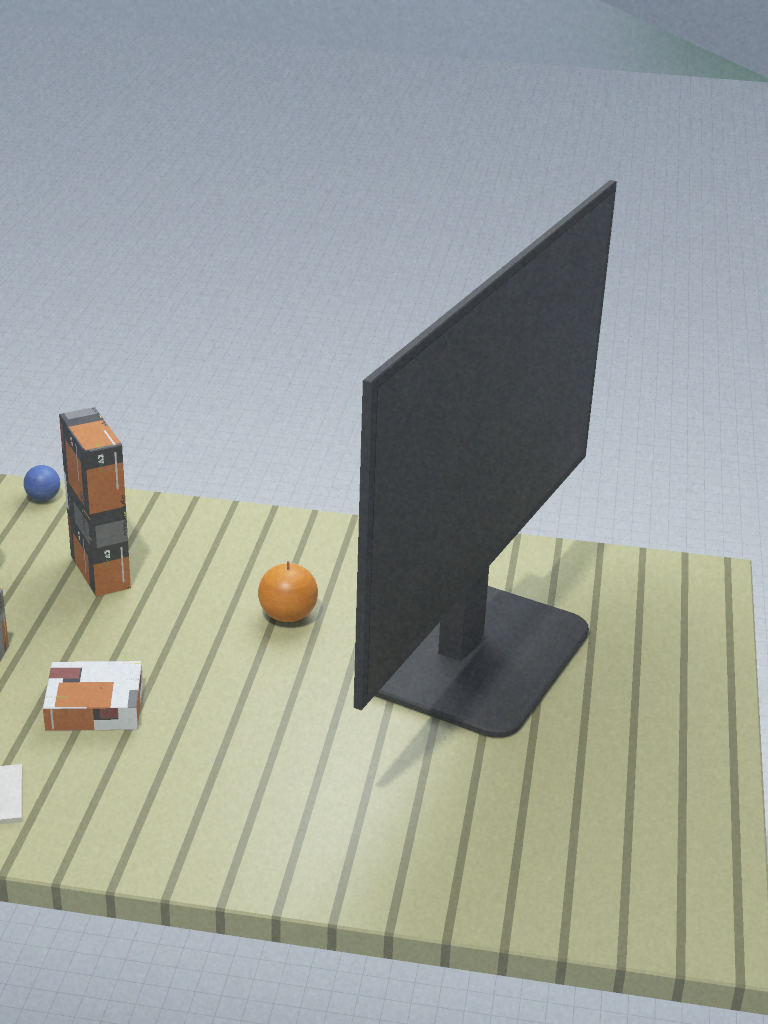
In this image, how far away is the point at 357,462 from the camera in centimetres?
336.6

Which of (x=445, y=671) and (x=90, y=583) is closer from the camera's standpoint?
(x=445, y=671)

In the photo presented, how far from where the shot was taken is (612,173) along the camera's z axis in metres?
4.907

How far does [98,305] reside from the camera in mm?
3982

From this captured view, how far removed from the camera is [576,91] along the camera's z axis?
559.9 centimetres

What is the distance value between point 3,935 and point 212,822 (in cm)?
95.0

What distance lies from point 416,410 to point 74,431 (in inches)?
18.78

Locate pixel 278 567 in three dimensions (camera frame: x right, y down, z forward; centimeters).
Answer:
(-10.8, 5.7, 165.5)

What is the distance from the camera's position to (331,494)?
3.253m

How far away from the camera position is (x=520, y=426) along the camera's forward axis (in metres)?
1.540

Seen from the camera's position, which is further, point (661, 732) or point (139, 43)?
point (139, 43)

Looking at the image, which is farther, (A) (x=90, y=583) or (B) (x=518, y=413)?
(A) (x=90, y=583)

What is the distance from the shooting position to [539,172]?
16.056 ft

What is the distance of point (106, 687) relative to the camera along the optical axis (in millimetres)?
1524

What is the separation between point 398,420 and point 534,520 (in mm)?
1942

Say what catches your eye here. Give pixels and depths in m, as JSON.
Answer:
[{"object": "box", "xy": [95, 500], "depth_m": 1.637}, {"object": "monitor", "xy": [477, 482], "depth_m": 1.476}]

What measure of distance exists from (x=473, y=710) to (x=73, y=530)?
486mm

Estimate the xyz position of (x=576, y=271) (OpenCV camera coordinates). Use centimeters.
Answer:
(18.6, -23.3, 156.2)
